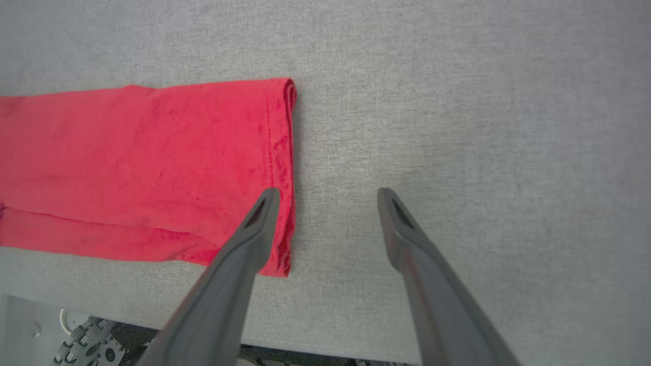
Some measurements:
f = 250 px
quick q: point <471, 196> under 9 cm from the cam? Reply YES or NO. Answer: NO
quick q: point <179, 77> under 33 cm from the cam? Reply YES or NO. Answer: YES
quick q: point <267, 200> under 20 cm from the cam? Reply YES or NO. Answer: YES
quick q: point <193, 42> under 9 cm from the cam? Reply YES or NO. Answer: NO
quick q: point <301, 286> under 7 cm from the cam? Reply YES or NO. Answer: NO
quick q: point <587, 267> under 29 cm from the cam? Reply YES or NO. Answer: YES
